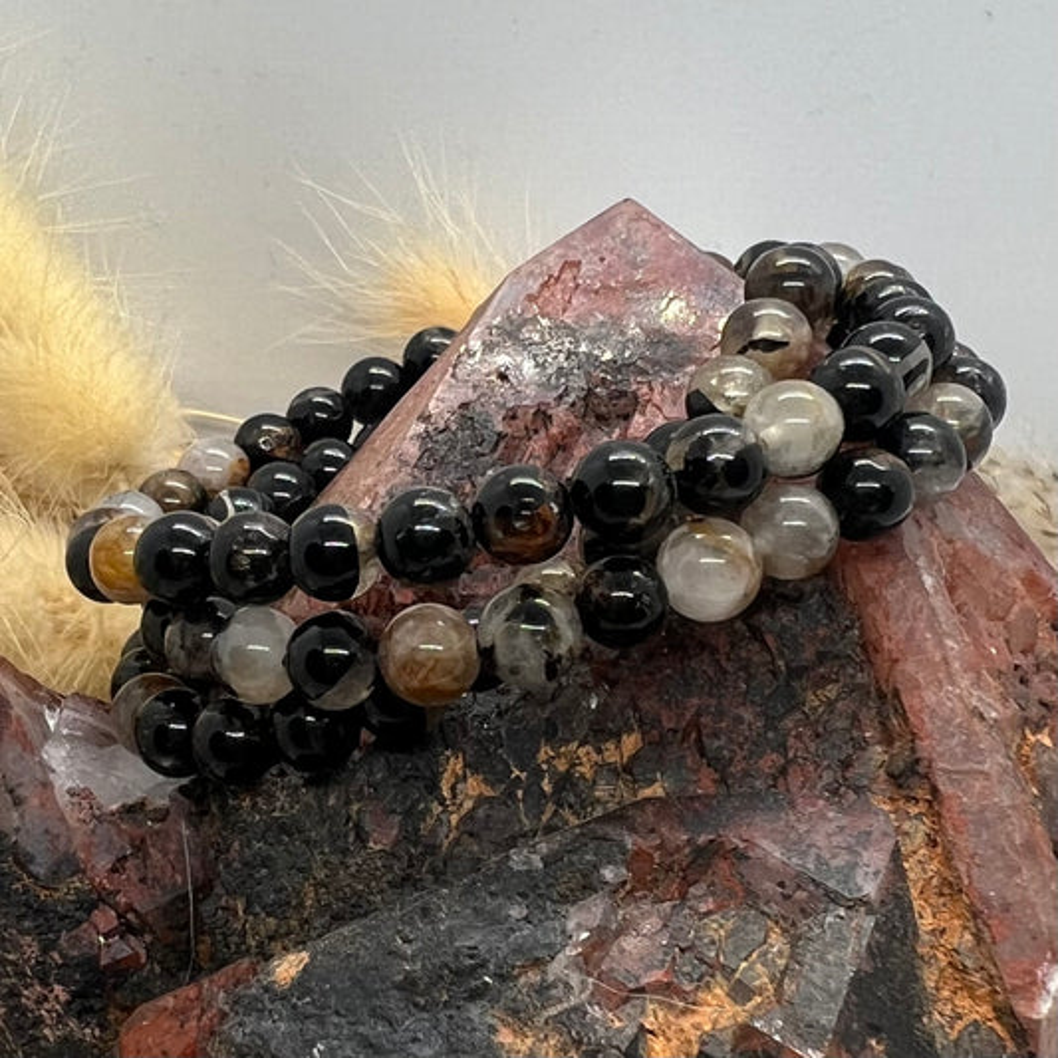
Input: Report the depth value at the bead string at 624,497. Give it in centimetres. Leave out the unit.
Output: 18.4
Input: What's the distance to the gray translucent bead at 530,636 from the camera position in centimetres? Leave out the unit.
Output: 18.6
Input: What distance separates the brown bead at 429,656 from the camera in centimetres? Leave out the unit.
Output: 18.8
